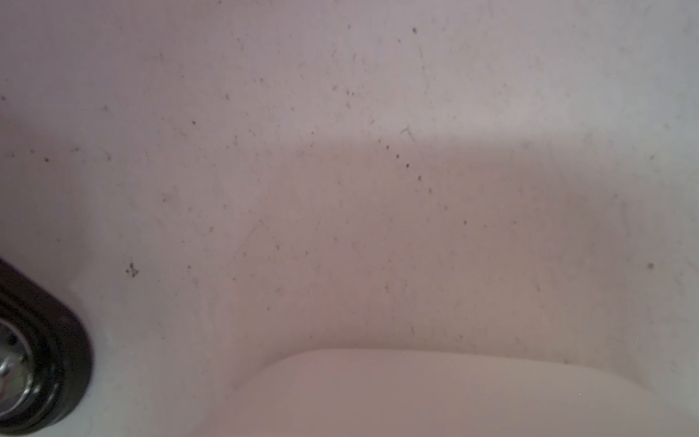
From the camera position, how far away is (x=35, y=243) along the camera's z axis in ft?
0.367

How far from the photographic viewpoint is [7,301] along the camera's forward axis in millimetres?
105

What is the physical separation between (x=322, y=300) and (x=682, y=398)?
113 millimetres

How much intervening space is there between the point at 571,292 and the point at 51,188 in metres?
0.168

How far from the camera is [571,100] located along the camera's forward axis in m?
0.092

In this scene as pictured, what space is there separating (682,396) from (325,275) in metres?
0.113

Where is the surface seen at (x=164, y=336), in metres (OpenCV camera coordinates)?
(-0.060, 0.036, 0.107)

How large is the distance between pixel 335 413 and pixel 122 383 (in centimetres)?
7.8

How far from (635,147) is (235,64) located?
12.4 centimetres

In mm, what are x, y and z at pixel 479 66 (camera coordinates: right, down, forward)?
(39, -43, 95)

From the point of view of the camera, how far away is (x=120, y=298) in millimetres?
109

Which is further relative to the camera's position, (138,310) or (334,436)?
(138,310)

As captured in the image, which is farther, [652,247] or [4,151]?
[4,151]

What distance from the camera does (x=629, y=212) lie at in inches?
3.53

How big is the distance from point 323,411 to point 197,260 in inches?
2.32

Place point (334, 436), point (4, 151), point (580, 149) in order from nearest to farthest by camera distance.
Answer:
point (334, 436) → point (580, 149) → point (4, 151)

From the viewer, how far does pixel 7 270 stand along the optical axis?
110 millimetres

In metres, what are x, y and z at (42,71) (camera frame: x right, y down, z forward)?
(-0.098, -0.044, 0.111)

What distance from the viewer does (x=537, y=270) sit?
92 mm

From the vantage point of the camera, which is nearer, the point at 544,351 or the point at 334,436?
the point at 334,436

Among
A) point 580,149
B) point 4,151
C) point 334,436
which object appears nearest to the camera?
point 334,436

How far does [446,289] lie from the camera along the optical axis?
3.76 inches

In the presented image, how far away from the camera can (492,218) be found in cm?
9.4
